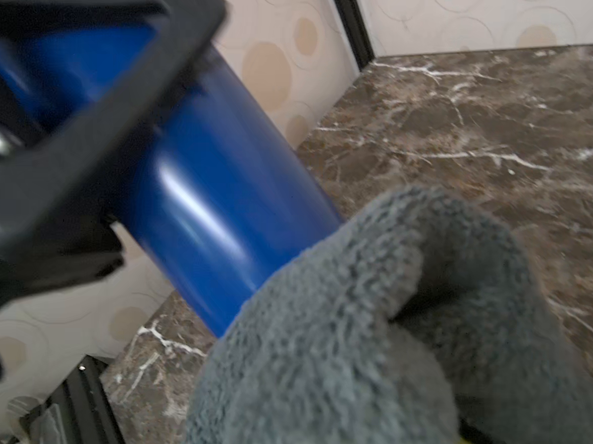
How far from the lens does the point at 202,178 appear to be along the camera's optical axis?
99 mm

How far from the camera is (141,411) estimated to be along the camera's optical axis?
0.418 meters

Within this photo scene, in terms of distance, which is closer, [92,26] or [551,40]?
[92,26]

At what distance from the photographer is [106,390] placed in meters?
0.473

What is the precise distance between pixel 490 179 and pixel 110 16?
0.386 metres

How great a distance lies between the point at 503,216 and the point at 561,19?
1.059 feet

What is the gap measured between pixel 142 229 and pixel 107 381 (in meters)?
0.482

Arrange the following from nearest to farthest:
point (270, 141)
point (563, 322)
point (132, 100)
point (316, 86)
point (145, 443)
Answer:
point (132, 100) → point (270, 141) → point (563, 322) → point (145, 443) → point (316, 86)

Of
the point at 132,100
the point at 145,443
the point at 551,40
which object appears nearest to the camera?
the point at 132,100

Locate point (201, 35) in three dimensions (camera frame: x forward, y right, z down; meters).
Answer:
(0.093, -0.024, -0.045)

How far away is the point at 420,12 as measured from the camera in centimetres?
59.4

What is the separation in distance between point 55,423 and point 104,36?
1.843 ft

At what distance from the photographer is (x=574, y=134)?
0.352 metres

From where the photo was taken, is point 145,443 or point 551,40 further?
point 551,40

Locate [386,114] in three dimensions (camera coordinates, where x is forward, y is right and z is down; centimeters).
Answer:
(54.6, 14.7, -16.0)

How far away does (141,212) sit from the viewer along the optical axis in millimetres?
102

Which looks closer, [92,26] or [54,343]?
[92,26]

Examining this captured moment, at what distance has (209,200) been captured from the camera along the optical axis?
9.9cm

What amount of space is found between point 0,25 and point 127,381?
47.5 cm

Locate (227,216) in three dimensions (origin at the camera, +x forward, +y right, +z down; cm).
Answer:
(9.9, -1.9, -0.1)

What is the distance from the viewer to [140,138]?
3.64 inches

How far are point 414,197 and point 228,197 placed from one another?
2.18 inches

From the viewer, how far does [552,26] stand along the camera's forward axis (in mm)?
468
